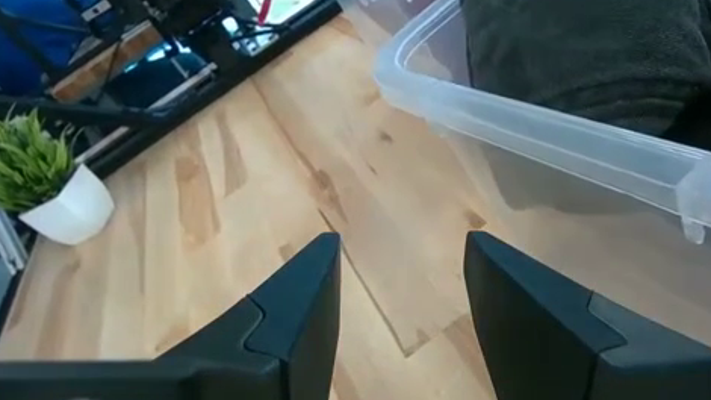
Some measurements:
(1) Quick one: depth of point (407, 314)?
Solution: The depth is 29.6 cm.
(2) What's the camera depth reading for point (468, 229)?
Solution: It's about 31.8 cm away.
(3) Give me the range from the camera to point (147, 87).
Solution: The camera is 173.3 cm from point (147, 87).
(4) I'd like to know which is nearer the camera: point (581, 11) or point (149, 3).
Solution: It looks like point (581, 11) is nearer.
